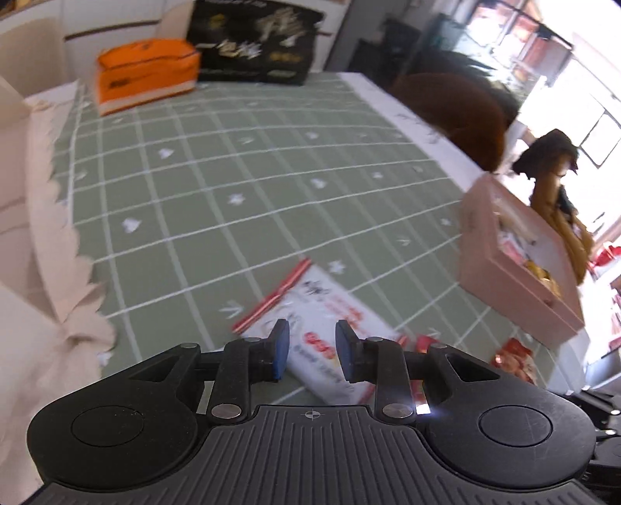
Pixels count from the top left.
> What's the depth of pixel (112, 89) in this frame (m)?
0.264 metres.
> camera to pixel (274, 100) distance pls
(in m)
0.416 metres.
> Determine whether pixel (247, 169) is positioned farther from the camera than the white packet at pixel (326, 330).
Yes.
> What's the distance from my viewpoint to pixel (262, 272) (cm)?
22.7 centimetres.
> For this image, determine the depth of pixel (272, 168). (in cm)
30.9 centimetres.
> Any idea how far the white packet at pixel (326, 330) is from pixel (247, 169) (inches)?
7.6 inches.
